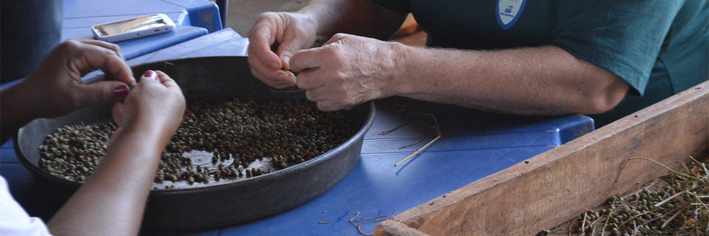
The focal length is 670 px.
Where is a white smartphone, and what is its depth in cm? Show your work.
Pixel: (133, 28)
Opposite edges: (93, 34), (174, 23)
Size in the image = sqrt((174 - 93)^2 + (34 - 23)^2) = 82 px
Real size ≈ 12.9 cm
Depth = focal length * real size / size in the image = 670 * 12.9 / 82 = 105.4 cm
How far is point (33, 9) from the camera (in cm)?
89.0
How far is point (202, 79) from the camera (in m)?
0.861
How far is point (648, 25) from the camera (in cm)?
74.3
